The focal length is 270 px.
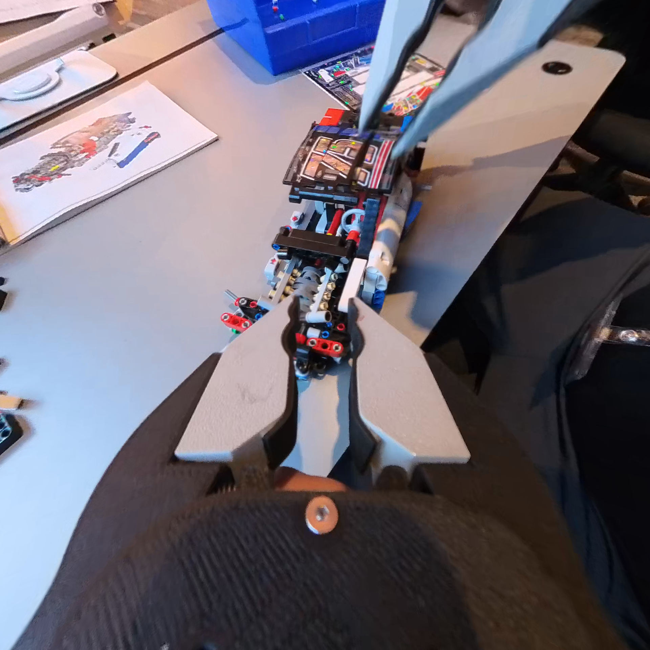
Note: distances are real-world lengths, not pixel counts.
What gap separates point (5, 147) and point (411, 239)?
52.0 centimetres

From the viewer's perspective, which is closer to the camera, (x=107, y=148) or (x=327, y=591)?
(x=327, y=591)

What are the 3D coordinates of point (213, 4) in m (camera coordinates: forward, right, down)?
(0.460, -0.189, -0.541)

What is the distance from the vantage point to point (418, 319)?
20.7 centimetres

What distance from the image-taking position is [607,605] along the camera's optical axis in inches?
7.93

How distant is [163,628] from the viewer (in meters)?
0.038

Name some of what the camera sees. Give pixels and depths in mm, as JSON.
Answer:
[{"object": "stickered black hood panel", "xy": [337, 158], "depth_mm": 189}, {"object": "open instruction booklet", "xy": [95, 154], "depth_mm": 331}, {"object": "blue bin", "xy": [299, 31], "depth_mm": 358}, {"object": "Lego car", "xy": [327, 246], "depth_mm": 177}, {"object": "counter", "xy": [147, 246], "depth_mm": 261}]

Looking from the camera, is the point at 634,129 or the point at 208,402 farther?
the point at 634,129

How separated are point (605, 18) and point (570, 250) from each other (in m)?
0.411

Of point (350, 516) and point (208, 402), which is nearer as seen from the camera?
point (350, 516)

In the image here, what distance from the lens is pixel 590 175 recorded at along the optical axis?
0.856 metres

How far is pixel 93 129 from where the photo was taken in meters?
0.358

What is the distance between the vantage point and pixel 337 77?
15.02 inches

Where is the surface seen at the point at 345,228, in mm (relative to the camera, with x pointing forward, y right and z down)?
(192, 14, -68)

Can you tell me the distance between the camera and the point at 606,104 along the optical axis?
0.677 meters

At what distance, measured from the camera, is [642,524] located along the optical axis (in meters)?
0.191

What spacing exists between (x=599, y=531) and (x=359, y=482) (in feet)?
0.689

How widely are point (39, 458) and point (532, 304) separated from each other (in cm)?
46.5
